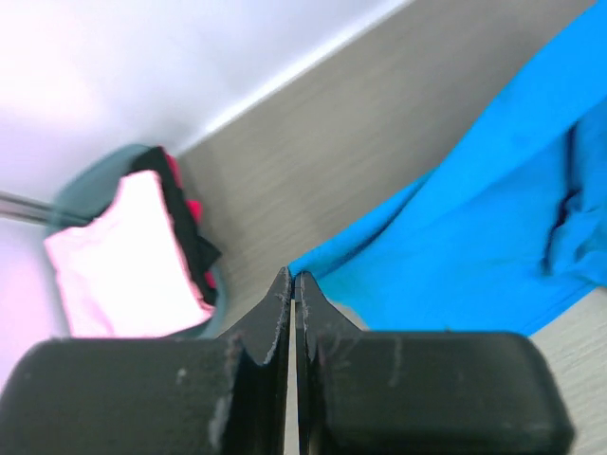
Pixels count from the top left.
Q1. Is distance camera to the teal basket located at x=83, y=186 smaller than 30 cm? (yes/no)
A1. no

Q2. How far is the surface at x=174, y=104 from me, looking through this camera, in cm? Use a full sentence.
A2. The photo places the surface at x=174, y=104 at a depth of 58.5 cm.

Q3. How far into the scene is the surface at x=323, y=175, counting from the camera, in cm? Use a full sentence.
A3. The distance from the camera to the surface at x=323, y=175 is 59.3 cm.

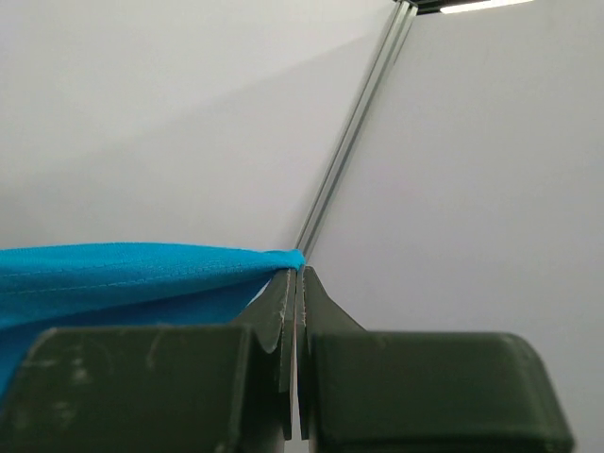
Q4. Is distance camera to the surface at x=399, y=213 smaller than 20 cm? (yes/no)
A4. no

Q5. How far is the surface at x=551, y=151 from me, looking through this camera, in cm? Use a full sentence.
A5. The photo places the surface at x=551, y=151 at a depth of 42.1 cm.

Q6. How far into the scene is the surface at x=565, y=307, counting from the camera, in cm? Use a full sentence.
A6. The distance from the camera to the surface at x=565, y=307 is 37.8 cm.

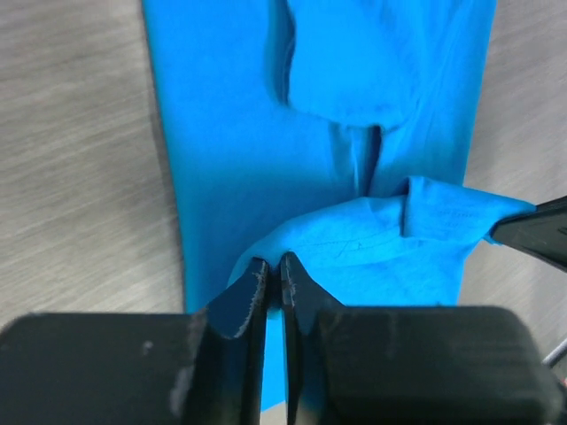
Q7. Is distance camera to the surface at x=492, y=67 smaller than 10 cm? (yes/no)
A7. no

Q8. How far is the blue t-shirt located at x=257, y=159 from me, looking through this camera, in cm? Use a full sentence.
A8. The photo places the blue t-shirt located at x=257, y=159 at a depth of 18.8 cm.

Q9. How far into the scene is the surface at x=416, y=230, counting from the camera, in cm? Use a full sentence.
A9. The distance from the camera to the surface at x=416, y=230 is 21.6 cm.

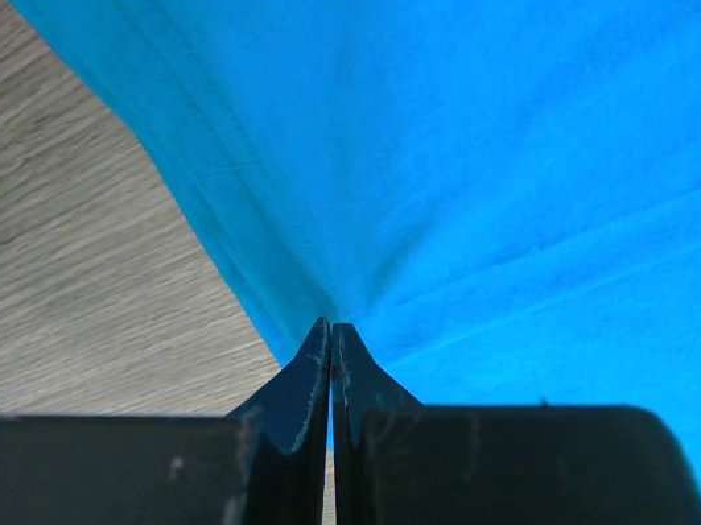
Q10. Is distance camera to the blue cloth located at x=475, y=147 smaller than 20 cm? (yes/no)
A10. yes

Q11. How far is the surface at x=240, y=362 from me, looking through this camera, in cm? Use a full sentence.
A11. The photo places the surface at x=240, y=362 at a depth of 17.8 cm.

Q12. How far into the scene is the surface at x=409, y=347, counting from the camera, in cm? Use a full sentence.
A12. The distance from the camera to the surface at x=409, y=347 is 16.7 cm.

